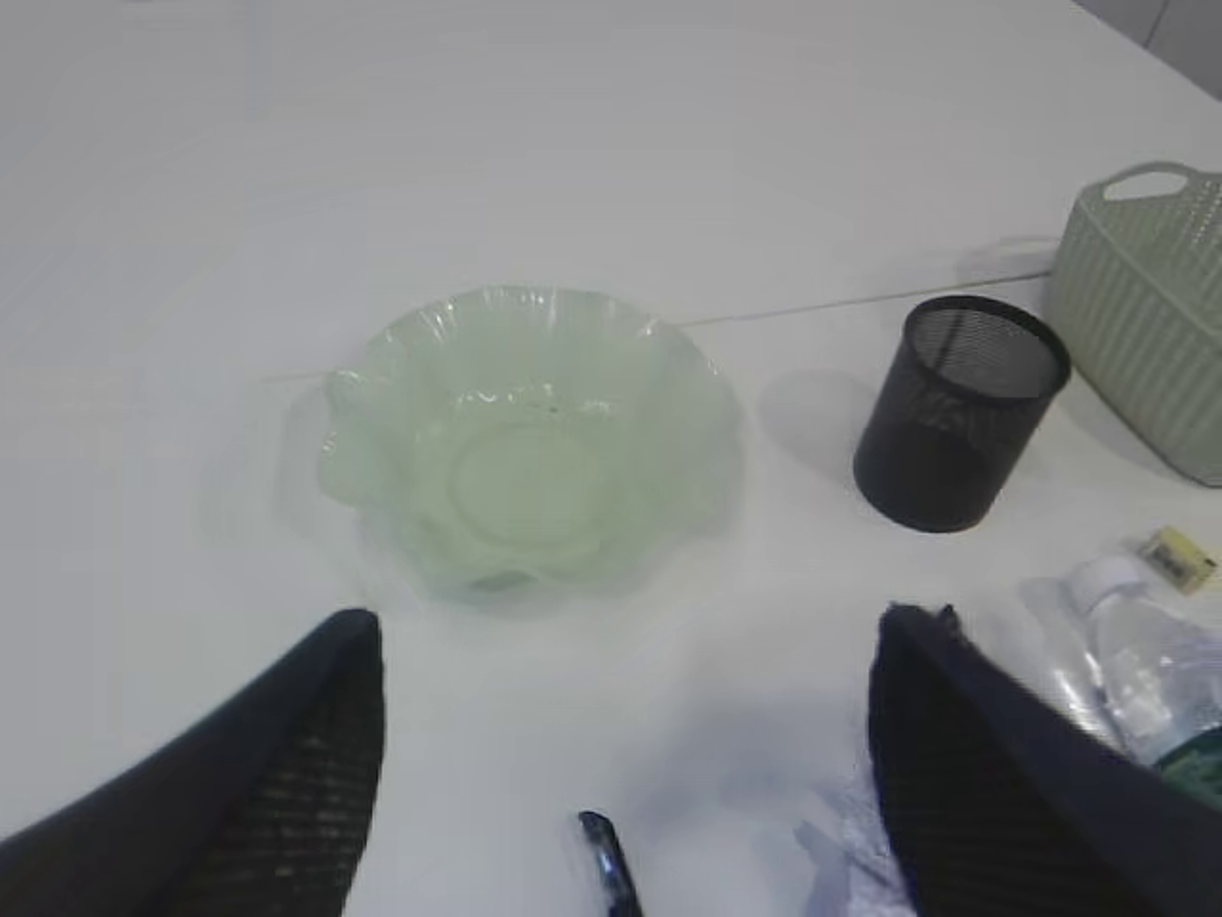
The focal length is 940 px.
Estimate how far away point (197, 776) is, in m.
0.081
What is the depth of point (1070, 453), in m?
0.574
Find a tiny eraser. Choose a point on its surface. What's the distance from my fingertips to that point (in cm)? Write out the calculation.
Where the fingertips would meet: pixel (629, 674), depth ≈ 12.0 cm
Tiny eraser: pixel (1179, 556), depth ≈ 50.1 cm
Forward = object depth − fingertip depth = 50.1 − 12.0 = 38.1 cm
Right of the fingertips ≈ 29.8 cm
Down from the fingertips ≈ 3.7 cm
Straight-line distance = √(forward² + right² + down²) = √(38.1² + 29.8² + 3.7²) = 48.5 cm
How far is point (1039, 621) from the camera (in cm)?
48.6
